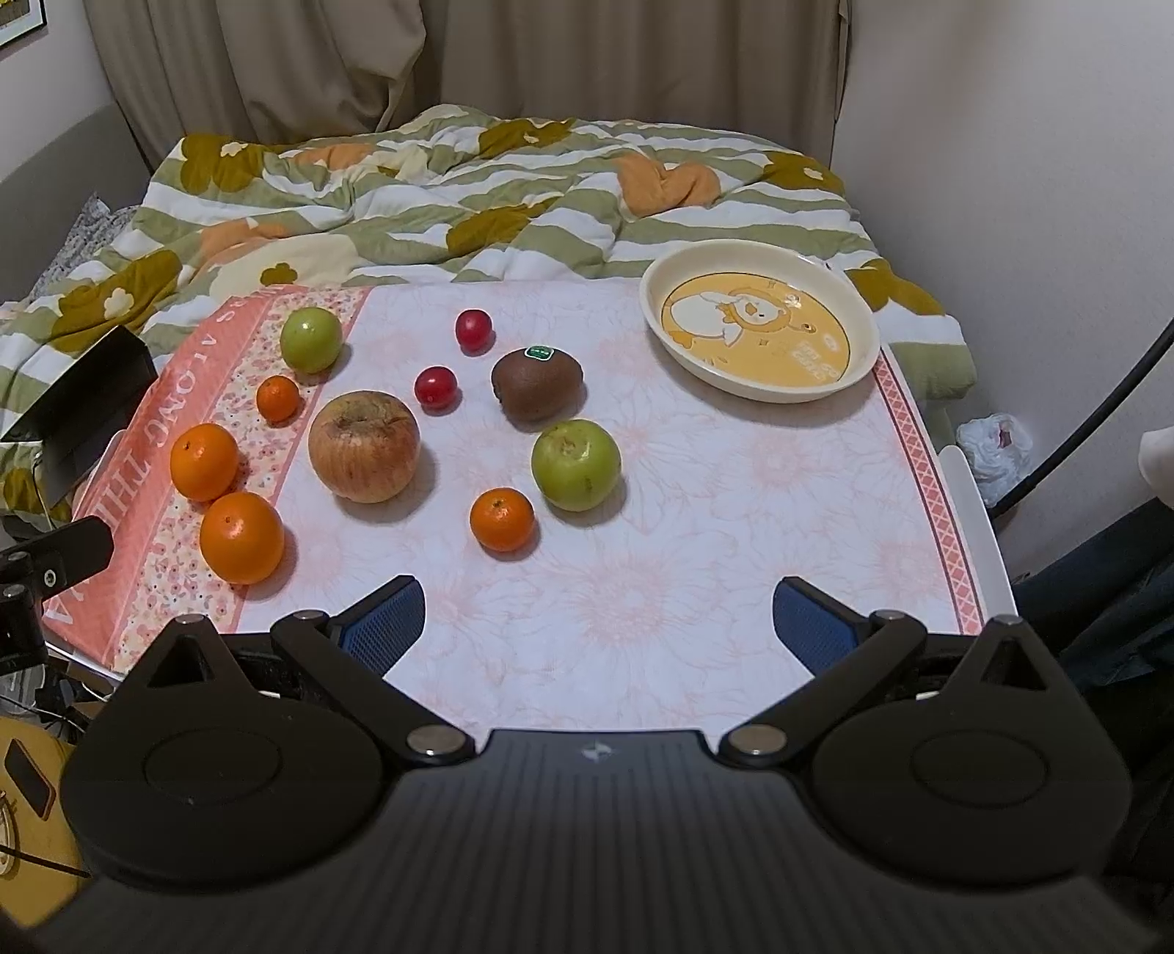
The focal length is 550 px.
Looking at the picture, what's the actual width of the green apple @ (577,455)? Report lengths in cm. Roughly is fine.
A grasp on the green apple @ (577,455) requires a jaw opening of about 5 cm.
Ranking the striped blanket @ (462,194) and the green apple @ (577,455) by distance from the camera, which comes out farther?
For the striped blanket versus the green apple @ (577,455), the deeper object is the striped blanket.
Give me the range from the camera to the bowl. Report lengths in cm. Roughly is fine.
The distance from the camera to the bowl comes out to 44 cm.
